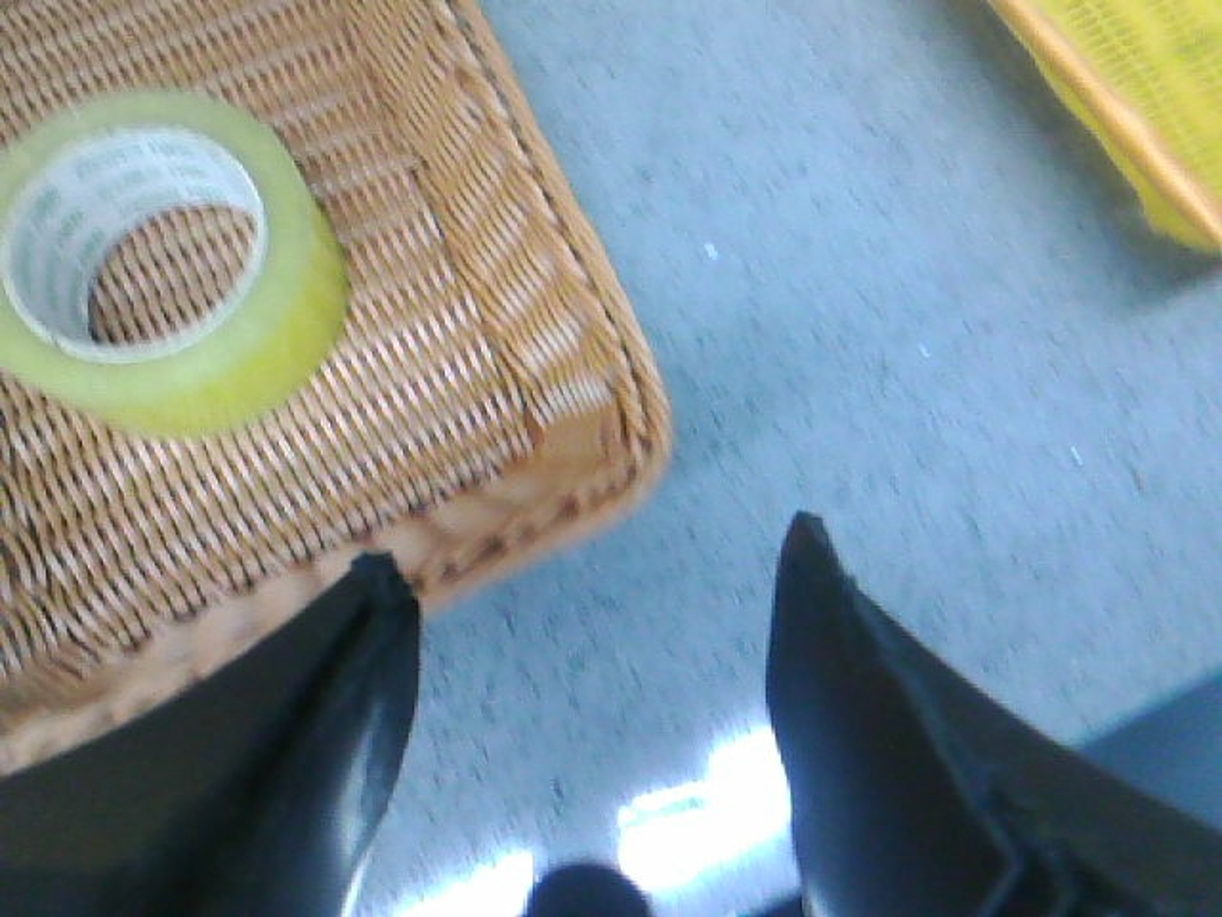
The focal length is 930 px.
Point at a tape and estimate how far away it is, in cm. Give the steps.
Position in the image: (128, 157)
Edges: (173, 92), (173, 434)
Size in the image = 434 - 92 = 342 px
Actual size: about 11.4 cm
Depth = focal length * actual size / size in the image = 930 * 11.4 / 342 = 31.0 cm
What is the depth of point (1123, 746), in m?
0.326
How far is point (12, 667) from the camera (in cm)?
30.2
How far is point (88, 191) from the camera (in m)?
0.325
